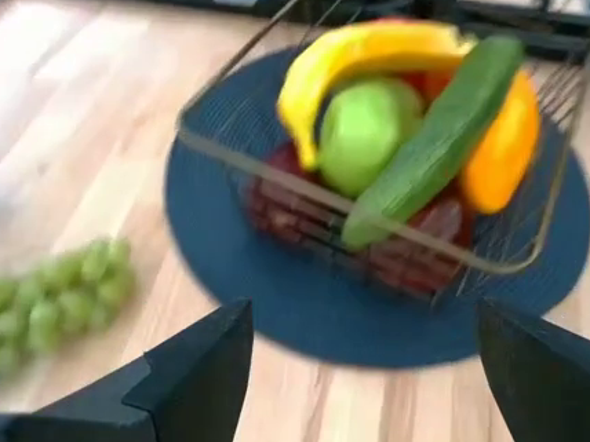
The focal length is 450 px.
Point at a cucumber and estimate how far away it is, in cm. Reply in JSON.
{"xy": [423, 167], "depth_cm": 26.3}
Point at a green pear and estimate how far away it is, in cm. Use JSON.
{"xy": [375, 109], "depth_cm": 28.8}
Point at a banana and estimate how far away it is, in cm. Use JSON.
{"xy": [363, 48], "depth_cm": 33.1}
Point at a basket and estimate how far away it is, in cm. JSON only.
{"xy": [426, 265], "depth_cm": 29.8}
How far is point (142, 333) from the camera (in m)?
0.33
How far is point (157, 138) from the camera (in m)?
0.43
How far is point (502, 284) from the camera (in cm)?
34.8
